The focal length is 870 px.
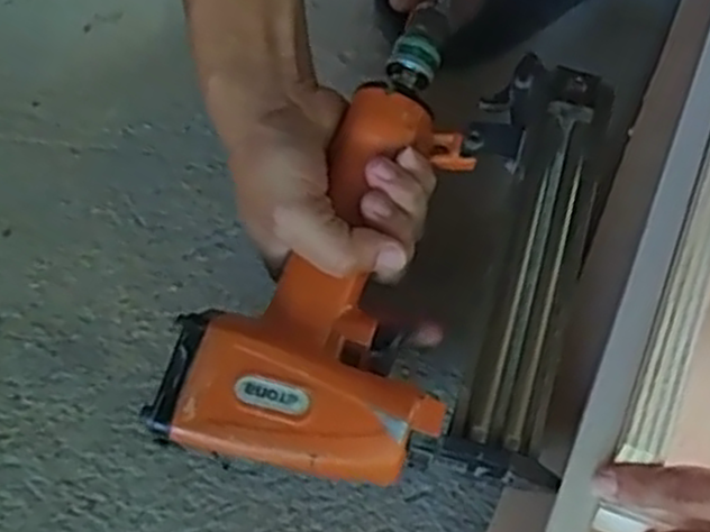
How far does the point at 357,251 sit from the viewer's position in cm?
39.0

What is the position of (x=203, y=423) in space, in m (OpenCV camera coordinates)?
(-0.062, 0.065, 0.364)

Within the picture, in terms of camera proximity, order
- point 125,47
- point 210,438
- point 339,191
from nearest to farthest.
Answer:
point 210,438 < point 339,191 < point 125,47

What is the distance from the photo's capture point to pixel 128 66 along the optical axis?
1.923 ft

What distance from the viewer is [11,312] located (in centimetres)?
49.6

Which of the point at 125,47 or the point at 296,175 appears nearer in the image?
the point at 296,175

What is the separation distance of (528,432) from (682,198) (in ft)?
0.508

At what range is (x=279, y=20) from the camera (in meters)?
0.421

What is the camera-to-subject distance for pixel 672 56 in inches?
20.94

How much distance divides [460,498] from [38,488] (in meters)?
0.208

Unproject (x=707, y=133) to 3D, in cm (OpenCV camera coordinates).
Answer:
(19.2, -7.3, 46.3)

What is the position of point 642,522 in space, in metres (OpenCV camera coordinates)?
(0.121, 0.109, 0.361)

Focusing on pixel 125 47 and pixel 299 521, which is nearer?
pixel 299 521

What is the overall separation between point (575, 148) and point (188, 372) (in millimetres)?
215

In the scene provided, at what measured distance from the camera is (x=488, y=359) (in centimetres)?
39.2

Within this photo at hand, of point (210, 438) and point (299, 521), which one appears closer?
point (210, 438)

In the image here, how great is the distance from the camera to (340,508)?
428mm

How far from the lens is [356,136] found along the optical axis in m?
0.422

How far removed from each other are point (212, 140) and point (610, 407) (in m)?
0.299

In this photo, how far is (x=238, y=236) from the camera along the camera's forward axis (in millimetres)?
513

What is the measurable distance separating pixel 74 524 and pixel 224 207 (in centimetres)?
19.4

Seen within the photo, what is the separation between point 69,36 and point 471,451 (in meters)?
0.412

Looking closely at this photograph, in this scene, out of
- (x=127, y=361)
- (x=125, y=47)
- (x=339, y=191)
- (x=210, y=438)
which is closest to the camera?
(x=210, y=438)
